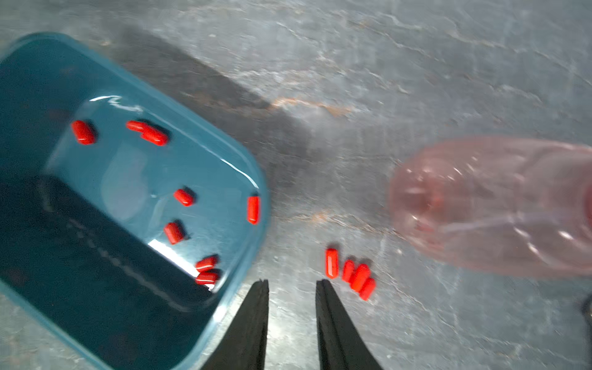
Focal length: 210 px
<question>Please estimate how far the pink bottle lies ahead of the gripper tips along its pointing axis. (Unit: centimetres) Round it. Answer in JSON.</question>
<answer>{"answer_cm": 10}</answer>
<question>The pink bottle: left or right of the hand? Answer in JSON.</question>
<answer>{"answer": "right"}</answer>
